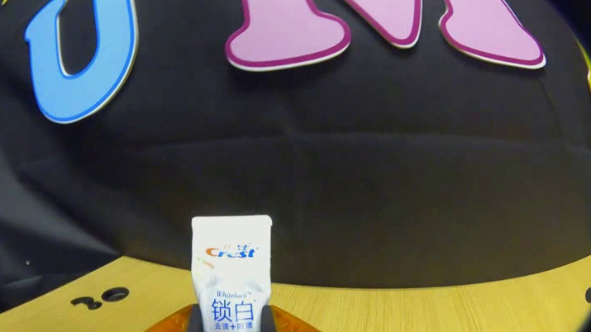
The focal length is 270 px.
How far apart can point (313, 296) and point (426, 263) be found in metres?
0.173

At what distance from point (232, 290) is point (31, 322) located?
398 millimetres

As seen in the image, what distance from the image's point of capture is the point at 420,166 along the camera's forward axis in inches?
10.20

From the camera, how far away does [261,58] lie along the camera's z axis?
24.1 cm

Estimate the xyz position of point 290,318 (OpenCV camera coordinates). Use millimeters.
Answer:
(2, 86, 114)

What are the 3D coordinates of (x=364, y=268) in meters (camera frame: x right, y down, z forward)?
(0.102, 0.154, 0.334)

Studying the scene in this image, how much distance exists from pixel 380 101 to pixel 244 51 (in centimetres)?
14.2

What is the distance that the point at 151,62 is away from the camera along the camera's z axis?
26.0 cm

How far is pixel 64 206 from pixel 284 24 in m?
0.560

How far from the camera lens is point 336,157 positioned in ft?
0.900

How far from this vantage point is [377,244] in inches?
12.29

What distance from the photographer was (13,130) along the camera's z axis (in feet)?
1.040

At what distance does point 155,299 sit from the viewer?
312 millimetres

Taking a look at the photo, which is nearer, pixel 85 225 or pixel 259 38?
pixel 259 38

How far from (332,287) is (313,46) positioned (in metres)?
0.364

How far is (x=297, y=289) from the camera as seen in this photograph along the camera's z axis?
1.212 ft

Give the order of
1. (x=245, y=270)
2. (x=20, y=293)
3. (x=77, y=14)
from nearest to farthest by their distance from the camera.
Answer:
1. (x=245, y=270)
2. (x=77, y=14)
3. (x=20, y=293)

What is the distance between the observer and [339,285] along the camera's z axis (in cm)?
36.1

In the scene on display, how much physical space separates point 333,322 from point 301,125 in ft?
0.910

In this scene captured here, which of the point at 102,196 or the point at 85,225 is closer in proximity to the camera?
the point at 102,196

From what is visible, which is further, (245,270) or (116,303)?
(116,303)

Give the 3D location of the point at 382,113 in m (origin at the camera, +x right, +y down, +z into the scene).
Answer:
(0.086, -0.058, 0.246)

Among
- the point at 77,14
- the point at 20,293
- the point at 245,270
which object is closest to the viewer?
the point at 245,270
